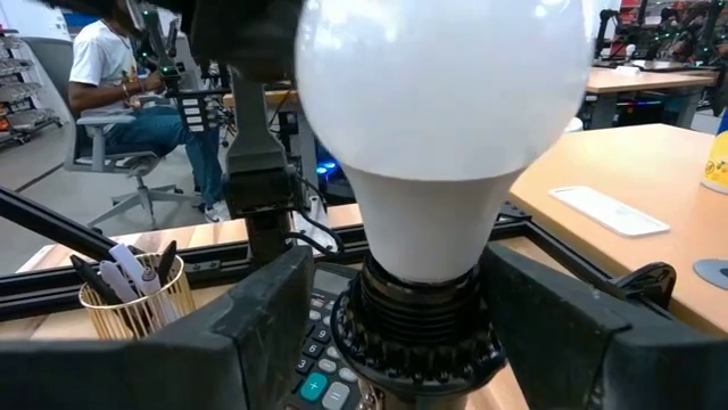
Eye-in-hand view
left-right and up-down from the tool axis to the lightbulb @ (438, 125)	right: 0.2cm and up: 4.6cm
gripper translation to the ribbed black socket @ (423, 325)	right: 0.5cm, down: 0.8cm and back: 1.8cm
